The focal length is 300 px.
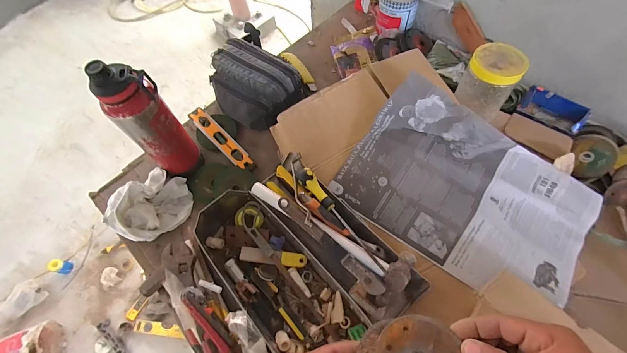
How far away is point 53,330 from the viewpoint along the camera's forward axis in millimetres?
1377

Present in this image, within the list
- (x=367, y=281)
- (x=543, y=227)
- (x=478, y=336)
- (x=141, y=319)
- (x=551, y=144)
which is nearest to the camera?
(x=478, y=336)

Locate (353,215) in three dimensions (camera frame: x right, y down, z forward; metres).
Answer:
(0.078, 0.076, 0.581)

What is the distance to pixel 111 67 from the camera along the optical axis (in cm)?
45.7

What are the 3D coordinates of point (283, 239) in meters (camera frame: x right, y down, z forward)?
(-0.063, 0.130, 0.620)

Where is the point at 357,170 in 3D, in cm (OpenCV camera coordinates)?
(9.1, -1.2, 62.7)

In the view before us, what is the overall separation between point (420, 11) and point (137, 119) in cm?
82.9

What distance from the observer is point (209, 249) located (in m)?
0.607

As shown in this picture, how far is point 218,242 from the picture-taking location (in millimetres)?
615

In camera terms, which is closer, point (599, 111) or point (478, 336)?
point (478, 336)

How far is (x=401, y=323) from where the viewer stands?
313mm

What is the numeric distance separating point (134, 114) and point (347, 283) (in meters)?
0.473

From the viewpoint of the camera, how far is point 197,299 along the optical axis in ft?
1.661

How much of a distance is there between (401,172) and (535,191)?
264 millimetres

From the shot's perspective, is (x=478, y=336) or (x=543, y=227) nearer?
(x=478, y=336)

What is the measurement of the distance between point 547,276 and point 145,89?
0.760m

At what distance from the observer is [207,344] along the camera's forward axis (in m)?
0.494

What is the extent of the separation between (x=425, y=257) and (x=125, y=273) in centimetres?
148.6

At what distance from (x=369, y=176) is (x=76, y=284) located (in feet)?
5.319

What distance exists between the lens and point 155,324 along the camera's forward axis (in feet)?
4.412

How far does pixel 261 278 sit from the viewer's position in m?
0.574

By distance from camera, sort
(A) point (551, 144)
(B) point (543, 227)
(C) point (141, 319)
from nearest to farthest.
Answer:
1. (B) point (543, 227)
2. (A) point (551, 144)
3. (C) point (141, 319)

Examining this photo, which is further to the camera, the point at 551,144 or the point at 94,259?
the point at 94,259
